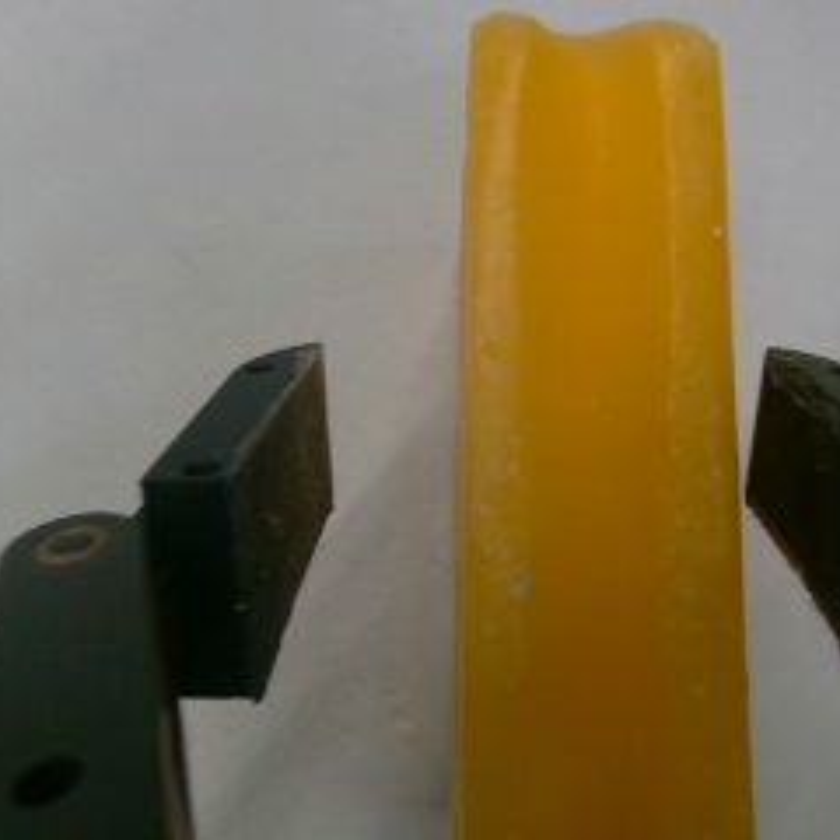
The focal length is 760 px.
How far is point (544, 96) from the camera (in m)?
0.089
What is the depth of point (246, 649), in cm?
7.7
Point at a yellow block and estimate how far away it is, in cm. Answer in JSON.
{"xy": [603, 750], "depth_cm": 6.9}
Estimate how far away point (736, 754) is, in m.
0.069
